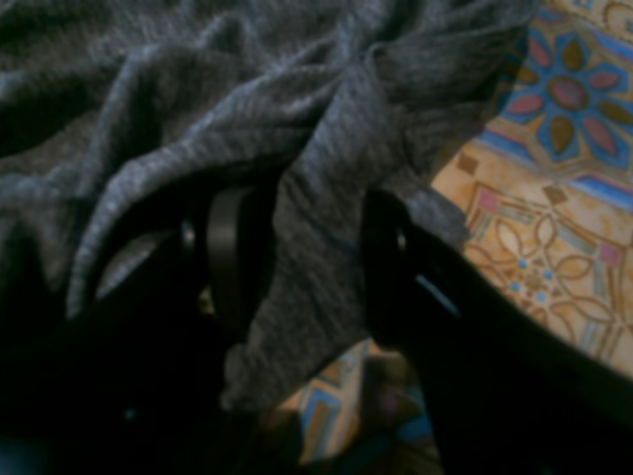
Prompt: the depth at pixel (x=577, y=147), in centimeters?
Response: roughly 15.3 centimeters

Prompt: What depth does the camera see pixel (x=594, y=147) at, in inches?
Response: roughly 6.0 inches

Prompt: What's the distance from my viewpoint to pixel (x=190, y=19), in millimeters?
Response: roughly 140 millimeters

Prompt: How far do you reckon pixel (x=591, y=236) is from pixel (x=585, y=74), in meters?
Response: roughly 0.075 meters

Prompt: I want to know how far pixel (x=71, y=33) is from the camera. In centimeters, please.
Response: roughly 12.9 centimeters

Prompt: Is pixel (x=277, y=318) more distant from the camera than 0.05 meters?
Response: yes

